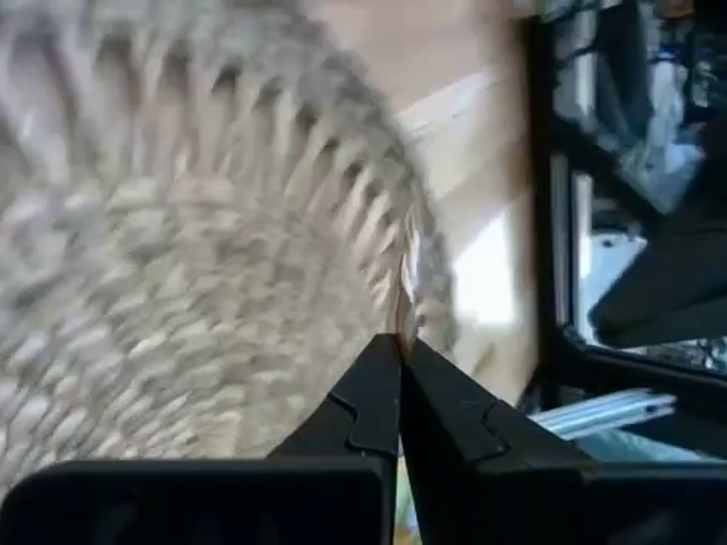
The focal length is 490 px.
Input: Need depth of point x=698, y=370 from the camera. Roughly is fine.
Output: Point x=698, y=370 sits about 392mm away.
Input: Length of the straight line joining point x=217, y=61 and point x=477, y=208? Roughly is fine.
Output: Estimated: 206mm.
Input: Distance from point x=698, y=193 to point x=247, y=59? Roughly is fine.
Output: approx 141mm
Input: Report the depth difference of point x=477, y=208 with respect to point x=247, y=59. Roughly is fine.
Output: Roughly 161mm.
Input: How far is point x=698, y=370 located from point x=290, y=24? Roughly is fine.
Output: Close to 406mm.
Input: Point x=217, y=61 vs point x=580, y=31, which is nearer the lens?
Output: It looks like point x=217, y=61 is nearer.
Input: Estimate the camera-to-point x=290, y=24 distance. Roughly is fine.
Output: Roughly 163mm from the viewpoint.
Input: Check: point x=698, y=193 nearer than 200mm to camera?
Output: Yep
